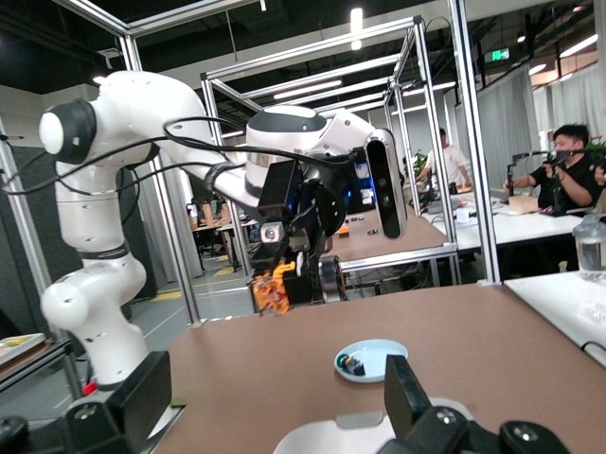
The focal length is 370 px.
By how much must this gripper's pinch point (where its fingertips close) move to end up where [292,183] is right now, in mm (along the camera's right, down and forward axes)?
(-3, -106, 211)

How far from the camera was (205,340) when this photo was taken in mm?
1289

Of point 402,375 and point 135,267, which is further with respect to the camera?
point 135,267

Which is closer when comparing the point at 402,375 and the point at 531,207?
the point at 402,375

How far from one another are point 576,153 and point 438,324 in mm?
1883

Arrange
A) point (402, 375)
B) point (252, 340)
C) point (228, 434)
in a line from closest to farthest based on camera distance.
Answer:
point (402, 375)
point (228, 434)
point (252, 340)

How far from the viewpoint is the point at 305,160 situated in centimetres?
38.1

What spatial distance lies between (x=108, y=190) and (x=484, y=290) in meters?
1.163

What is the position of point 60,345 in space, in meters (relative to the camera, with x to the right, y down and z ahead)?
(-1.072, 0.513, 1.586)

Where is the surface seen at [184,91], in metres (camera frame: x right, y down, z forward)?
(-0.190, -0.216, 0.573)

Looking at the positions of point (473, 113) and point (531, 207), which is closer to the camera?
point (473, 113)

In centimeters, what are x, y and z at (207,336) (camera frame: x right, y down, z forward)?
(-35.4, 39.1, 132.7)

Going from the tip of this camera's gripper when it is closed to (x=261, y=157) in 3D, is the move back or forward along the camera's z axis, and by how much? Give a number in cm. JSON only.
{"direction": "forward", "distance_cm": 24.9}

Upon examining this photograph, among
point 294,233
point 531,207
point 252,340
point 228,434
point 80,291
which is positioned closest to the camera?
point 294,233

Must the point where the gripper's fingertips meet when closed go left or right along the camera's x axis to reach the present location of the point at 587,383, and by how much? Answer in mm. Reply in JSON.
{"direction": "right", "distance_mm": 557}

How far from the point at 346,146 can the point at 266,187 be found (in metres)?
0.093

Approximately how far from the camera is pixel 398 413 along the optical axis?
5.01 inches

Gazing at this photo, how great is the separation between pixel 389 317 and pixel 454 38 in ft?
3.094

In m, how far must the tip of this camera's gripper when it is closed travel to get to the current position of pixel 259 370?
0.910

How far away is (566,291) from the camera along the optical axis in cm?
111.0

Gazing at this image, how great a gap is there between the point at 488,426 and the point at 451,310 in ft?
1.708

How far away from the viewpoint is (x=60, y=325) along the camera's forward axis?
0.677 m

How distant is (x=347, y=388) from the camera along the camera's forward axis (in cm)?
83.9

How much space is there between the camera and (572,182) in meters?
2.163

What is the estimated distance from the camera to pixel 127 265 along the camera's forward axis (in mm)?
776

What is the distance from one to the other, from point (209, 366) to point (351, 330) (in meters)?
0.442

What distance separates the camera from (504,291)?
3.969 ft
